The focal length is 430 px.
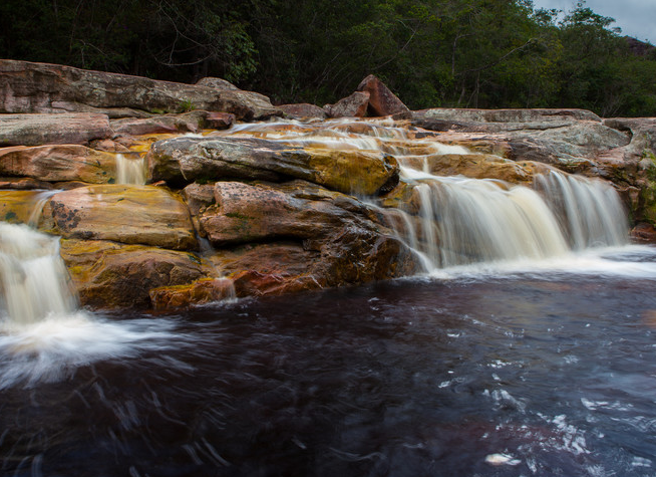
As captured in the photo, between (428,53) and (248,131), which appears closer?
(248,131)

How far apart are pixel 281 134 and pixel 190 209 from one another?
16.0ft

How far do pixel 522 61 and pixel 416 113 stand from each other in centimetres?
1939

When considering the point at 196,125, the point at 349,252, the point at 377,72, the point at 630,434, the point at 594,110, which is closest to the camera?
the point at 630,434

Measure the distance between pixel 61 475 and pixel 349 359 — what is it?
1.97m

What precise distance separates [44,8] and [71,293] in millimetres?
12892

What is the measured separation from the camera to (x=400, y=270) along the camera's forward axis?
607 cm

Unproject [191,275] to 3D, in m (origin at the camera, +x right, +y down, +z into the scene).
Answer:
(-1.55, 0.42, 4.93)

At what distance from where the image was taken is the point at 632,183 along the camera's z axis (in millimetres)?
9834

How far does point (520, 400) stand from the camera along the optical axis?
275 cm

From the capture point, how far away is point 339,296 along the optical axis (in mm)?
5131

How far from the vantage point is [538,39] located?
1186 inches

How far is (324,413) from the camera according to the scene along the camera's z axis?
268cm

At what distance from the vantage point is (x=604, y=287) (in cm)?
552

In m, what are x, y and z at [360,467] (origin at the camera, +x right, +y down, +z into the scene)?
(0.16, 1.13, 2.17)

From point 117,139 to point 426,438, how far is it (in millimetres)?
8105

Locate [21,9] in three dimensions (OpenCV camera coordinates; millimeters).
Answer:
(-9199, -6870, 12821)

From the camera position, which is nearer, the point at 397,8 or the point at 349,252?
the point at 349,252

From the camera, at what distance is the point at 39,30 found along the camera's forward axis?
13201 mm

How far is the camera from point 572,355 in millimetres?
3388

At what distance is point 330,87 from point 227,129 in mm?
16157

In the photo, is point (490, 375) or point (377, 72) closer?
point (490, 375)

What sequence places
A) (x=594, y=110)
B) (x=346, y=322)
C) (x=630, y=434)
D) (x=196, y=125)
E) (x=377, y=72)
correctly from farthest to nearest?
1. (x=594, y=110)
2. (x=377, y=72)
3. (x=196, y=125)
4. (x=346, y=322)
5. (x=630, y=434)
